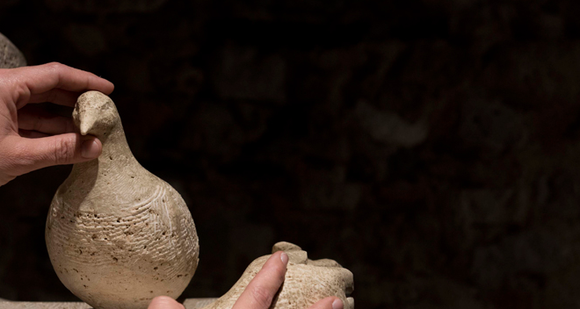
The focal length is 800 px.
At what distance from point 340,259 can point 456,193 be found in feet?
1.22

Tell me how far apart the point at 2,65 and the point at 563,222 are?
157 cm

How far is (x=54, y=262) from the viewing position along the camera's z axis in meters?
1.00

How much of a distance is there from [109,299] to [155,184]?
163 millimetres

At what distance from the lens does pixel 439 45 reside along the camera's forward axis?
2.24 meters

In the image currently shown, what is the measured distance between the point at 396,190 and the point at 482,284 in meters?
0.36

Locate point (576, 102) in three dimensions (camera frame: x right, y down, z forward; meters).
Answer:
(0.80, -0.15, 2.24)

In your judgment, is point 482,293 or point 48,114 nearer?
point 48,114

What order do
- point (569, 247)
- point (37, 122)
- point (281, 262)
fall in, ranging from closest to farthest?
point (281, 262), point (37, 122), point (569, 247)

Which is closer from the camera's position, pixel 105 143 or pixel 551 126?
pixel 105 143

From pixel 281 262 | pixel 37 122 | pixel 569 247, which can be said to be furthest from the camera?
pixel 569 247

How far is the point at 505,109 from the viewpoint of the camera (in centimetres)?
223

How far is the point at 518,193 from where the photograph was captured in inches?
87.7

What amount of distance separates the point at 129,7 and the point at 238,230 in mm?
694

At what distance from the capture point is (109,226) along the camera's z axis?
94cm

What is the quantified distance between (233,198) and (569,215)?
934 mm

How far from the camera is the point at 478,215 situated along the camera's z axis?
2.23 metres

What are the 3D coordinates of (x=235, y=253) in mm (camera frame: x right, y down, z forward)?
(-150, 274, 2224)

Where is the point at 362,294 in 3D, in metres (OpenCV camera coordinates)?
(0.20, 0.39, 2.24)

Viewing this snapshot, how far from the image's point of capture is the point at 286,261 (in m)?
0.92

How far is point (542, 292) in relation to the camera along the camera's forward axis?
2.22 metres

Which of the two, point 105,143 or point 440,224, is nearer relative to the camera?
point 105,143

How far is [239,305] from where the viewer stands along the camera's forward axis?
2.74ft
